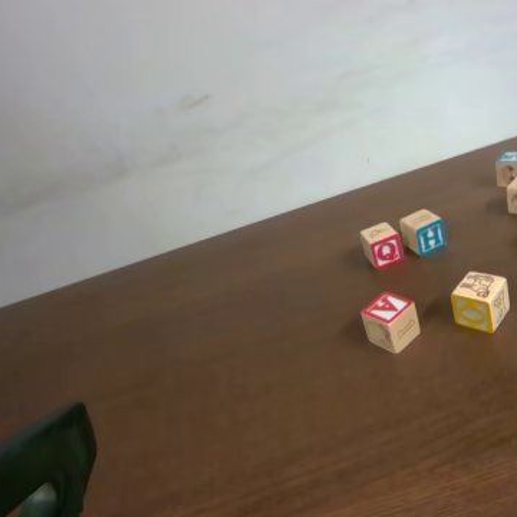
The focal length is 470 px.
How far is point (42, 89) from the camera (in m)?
0.517
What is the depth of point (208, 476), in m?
0.303
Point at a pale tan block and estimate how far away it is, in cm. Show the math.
Location: (388, 316)
Endpoints: (371, 301), (411, 341)
Size in the image = sqrt((411 - 371)^2 + (341 - 301)^2) = 57 px
Physical size ≈ 4.2 cm
Distance = focal length * physical size / size in the image = 470 * 4.2 / 57 = 34.6 cm
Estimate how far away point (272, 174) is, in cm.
60.6
